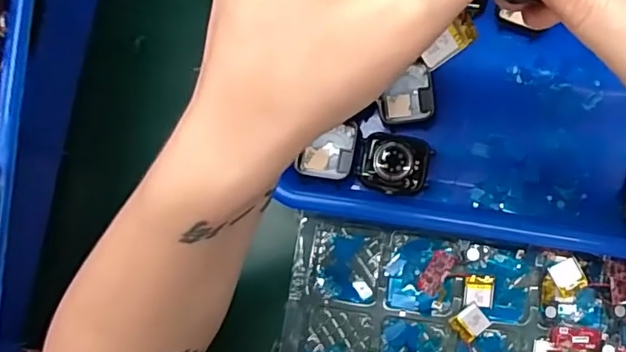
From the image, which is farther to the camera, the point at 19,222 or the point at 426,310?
the point at 19,222

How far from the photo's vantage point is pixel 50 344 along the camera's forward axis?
0.294 metres

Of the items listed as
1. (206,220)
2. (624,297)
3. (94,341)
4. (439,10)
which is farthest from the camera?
(624,297)

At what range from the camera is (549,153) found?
0.329 meters

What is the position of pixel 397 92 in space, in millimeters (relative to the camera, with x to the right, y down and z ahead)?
(57, -54, 351)

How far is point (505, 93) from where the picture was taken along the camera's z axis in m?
0.342

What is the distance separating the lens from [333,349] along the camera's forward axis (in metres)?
0.350

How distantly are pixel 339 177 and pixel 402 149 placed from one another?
4.4cm

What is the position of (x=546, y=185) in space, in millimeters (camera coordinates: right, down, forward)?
(150, 5, 322)

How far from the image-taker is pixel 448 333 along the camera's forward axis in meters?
0.331

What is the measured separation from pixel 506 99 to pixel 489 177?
0.055 meters

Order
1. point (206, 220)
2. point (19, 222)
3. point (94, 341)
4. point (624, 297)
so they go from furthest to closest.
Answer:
point (19, 222)
point (624, 297)
point (94, 341)
point (206, 220)

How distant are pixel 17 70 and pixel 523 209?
0.292m

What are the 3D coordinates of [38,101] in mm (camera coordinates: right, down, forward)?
(-155, -42, 372)

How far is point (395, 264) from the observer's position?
0.348 meters

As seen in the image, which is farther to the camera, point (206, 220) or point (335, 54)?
point (206, 220)

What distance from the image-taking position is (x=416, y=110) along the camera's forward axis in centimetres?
35.0

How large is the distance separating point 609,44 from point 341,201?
0.209 meters

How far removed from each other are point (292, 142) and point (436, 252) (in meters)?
0.200

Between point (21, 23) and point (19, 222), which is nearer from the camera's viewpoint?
point (21, 23)

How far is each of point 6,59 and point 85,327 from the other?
146 mm

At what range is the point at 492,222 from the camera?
32.7cm

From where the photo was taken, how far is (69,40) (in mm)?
400
